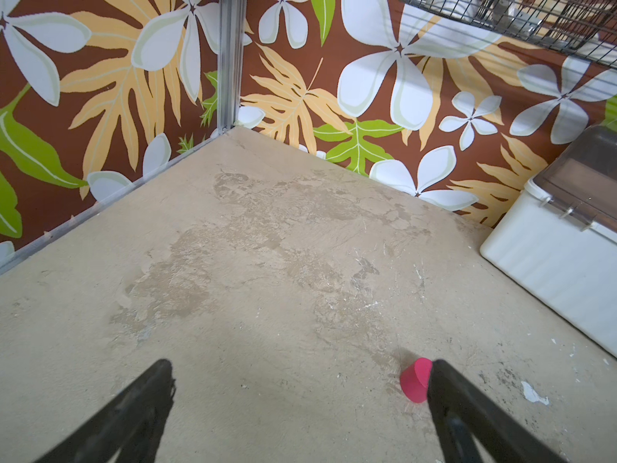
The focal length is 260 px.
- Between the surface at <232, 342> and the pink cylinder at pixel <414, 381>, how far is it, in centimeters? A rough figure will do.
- I get 18 centimeters.
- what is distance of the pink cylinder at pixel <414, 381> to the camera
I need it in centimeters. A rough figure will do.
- Its depth is about 25 centimeters.
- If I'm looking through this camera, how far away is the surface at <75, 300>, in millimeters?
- Around 248 millimeters.
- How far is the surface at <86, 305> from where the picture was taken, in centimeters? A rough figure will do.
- 25 centimeters from the camera.
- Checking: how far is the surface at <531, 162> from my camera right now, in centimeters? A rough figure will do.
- Approximately 50 centimeters.
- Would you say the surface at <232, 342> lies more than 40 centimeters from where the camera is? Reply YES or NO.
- NO
